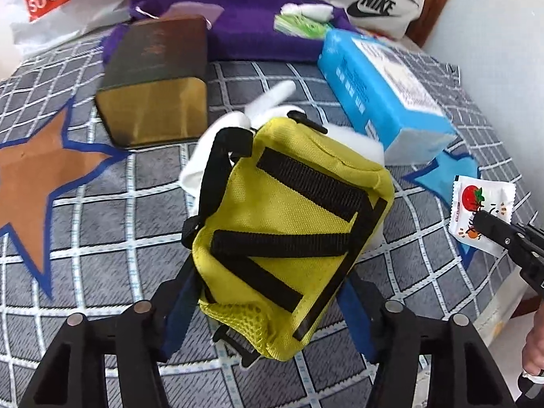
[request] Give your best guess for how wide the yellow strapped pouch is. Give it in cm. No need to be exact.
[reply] 7 centimeters
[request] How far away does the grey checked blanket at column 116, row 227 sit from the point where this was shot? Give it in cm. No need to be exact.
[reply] 14 centimeters
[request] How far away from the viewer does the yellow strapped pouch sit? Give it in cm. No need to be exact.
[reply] 10 centimeters
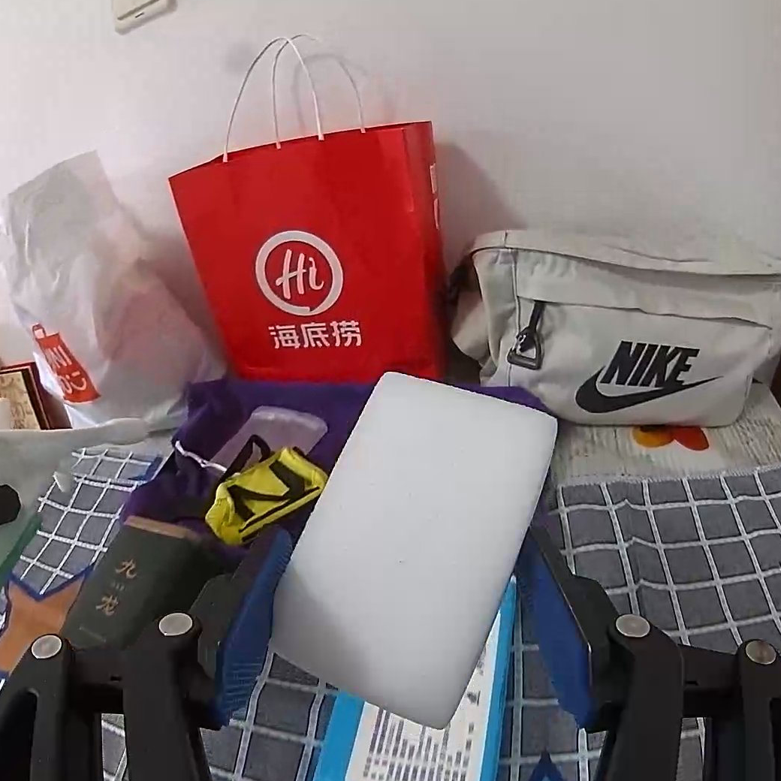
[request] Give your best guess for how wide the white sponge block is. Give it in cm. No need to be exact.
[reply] 5 centimeters
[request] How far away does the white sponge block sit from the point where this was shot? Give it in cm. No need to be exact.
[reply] 10 centimeters
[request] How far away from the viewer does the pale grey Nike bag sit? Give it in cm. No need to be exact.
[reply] 37 centimeters
